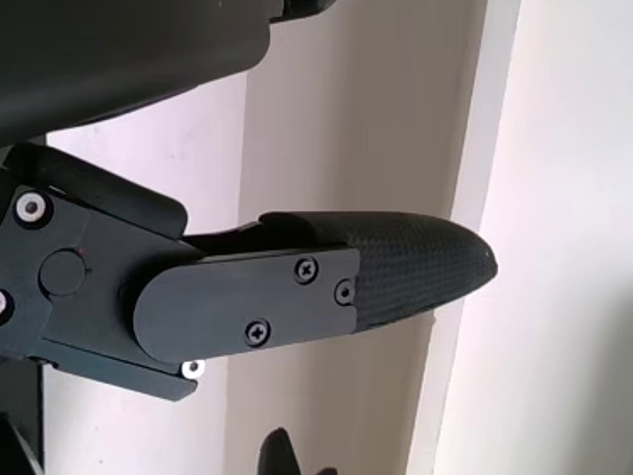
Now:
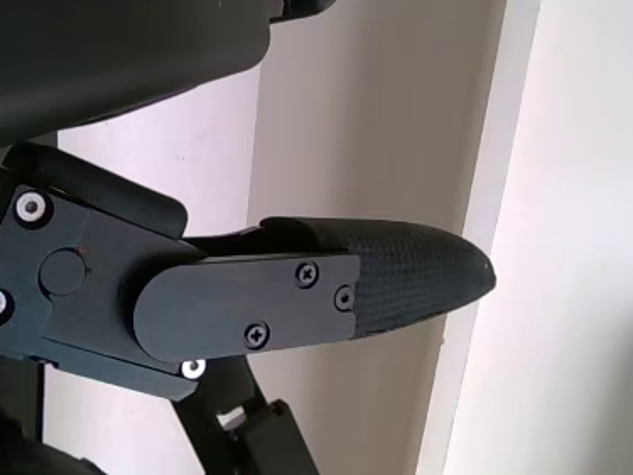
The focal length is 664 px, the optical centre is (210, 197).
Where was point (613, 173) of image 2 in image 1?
[598, 156]
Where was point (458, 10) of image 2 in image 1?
[443, 2]
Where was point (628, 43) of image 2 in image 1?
[610, 29]
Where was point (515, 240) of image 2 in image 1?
[504, 225]
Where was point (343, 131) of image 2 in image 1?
[333, 122]
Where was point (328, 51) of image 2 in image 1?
[316, 44]
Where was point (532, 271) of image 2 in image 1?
[521, 254]
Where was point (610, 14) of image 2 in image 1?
[591, 1]
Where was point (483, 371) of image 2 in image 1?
[476, 351]
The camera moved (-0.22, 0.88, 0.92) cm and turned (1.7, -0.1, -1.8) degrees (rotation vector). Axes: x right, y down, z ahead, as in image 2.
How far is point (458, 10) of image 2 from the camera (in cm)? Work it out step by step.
Same point in image 1: (443, 2)
Lens distortion: small
Without the rotation = (443, 2) rotated by (-1.7, 0.1, 1.8) degrees = (448, 30)
Disparity in y = 30 - 10 = 20 px
Pixels from centre = 30 - 197 = -167 px
Depth = (focal length * move down - pixels from centre * move ahead) / disparity = (664 * 0.88 - (-167) * 0.92) / 20 = (584.32 - (-153.64)) / 20 = 737.96 / 20 = 36.9 cm
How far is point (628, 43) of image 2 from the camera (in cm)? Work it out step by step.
Same point in image 1: (610, 29)
Lens distortion: small
Without the rotation = (610, 29) rotated by (-1.7, 0.1, 1.8) degrees = (614, 62)
Disparity in y = 62 - 43 = 19 px
Pixels from centre = 62 - 197 = -135 px
Depth = (focal length * move down - pixels from centre * move ahead) / disparity = (664 * 0.88 - (-135) * 0.92) / 19 = (584.32 - (-124.2)) / 19 = 708.52 / 19 = 37.3 cm
